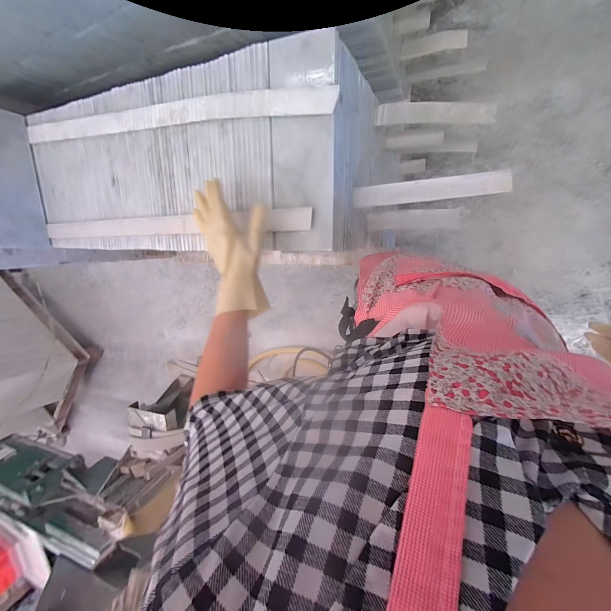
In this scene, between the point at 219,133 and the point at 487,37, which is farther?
the point at 487,37

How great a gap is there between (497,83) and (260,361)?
4.978 feet

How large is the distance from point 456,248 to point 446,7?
30.68 inches

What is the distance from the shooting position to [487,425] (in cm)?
14.2

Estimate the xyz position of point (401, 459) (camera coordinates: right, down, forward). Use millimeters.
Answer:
(50, 79, 137)

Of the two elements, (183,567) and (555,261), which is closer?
(183,567)

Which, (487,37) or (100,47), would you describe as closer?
(100,47)

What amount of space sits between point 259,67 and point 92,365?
241.8cm

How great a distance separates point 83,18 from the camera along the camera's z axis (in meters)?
0.503

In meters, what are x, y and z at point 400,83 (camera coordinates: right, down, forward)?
(0.260, -0.612, 0.731)

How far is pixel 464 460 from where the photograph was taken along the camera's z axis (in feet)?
0.433

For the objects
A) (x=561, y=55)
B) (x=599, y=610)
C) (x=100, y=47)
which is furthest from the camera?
(x=561, y=55)

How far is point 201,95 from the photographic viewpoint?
17.71 inches

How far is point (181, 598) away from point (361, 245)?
0.565 metres

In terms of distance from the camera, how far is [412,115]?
53.7 cm

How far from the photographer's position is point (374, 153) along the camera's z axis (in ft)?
1.884

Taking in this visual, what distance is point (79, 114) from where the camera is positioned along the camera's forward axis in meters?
0.566

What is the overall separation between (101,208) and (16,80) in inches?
17.49

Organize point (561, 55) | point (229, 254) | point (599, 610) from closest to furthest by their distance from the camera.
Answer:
point (599, 610), point (229, 254), point (561, 55)

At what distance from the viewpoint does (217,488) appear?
18.0 centimetres

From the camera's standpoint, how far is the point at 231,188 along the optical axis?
47.0 cm

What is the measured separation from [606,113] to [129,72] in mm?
1331

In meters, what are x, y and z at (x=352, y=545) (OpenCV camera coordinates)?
(0.021, 0.108, 0.120)
